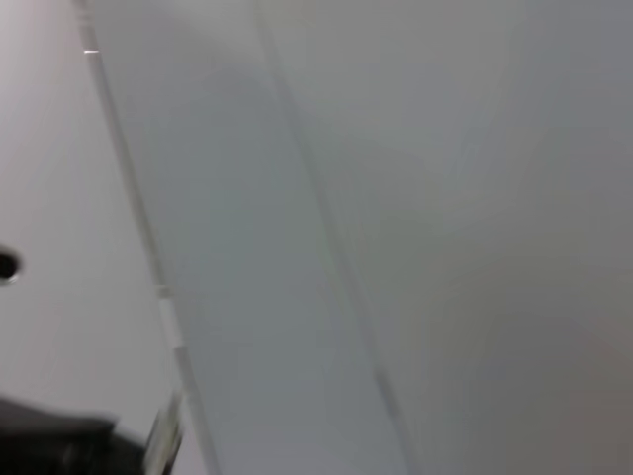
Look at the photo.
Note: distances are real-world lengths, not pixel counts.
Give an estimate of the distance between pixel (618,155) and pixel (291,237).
36.4cm.

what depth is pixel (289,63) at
65.1cm.

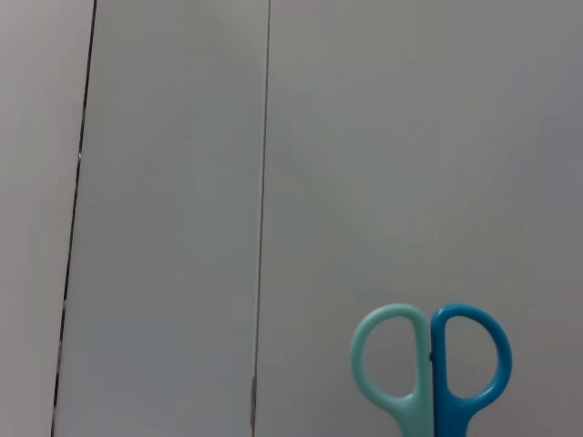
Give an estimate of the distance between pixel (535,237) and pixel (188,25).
51.1cm.

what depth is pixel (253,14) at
62.2cm.

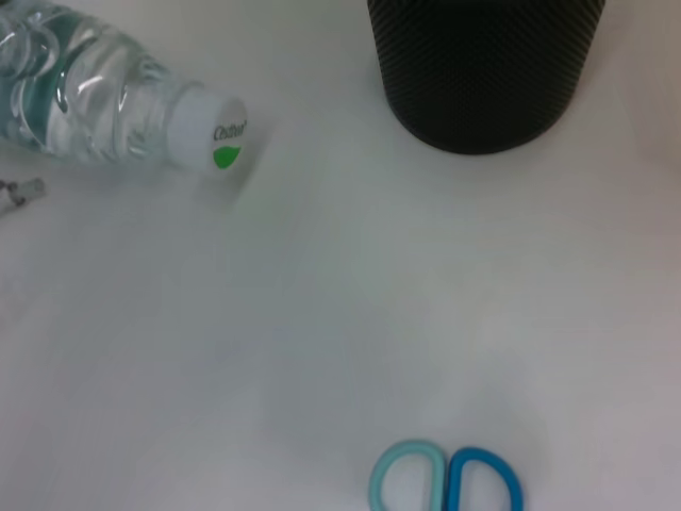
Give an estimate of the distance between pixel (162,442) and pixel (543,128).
18.9cm.

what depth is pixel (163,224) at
27.3cm.

